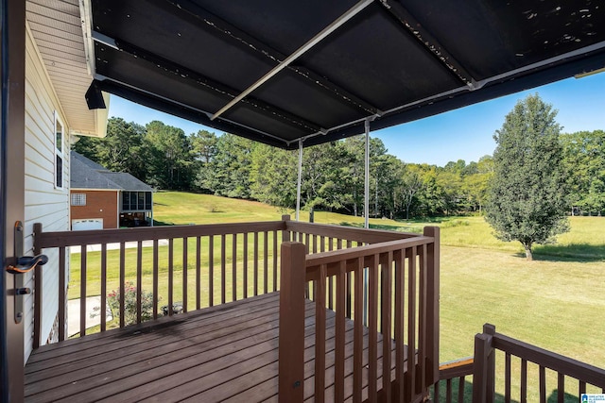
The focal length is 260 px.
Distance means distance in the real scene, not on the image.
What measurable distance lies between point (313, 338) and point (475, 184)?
49.5 feet

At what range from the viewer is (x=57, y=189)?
4074 mm

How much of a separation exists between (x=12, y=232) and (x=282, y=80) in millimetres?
2263

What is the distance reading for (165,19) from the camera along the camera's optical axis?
1893 mm

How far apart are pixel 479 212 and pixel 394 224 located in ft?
13.6

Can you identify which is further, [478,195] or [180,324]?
[478,195]

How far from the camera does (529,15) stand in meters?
1.51

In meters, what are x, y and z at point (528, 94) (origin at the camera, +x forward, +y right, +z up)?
(12.13, 10.38, 4.90)

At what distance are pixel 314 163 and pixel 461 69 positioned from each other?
1259cm

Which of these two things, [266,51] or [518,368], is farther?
[518,368]

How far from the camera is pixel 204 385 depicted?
64.1 inches

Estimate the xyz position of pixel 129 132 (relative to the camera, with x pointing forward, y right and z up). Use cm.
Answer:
(1725, -1125, 450)

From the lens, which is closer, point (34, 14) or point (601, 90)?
point (34, 14)

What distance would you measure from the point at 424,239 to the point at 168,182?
19.6 meters

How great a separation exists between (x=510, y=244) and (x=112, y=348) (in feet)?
51.6

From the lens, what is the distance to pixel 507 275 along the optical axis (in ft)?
36.2

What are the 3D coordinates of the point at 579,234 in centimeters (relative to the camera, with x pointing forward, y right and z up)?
(1125, 1180, -141)

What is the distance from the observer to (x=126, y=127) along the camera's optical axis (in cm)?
1733

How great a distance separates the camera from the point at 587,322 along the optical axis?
25.5 feet

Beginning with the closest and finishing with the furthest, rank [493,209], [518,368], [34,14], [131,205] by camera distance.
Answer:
1. [34,14]
2. [518,368]
3. [493,209]
4. [131,205]

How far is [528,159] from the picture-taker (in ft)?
37.7

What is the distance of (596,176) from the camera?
9.91 metres

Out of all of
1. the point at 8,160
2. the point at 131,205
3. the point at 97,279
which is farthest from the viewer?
the point at 131,205
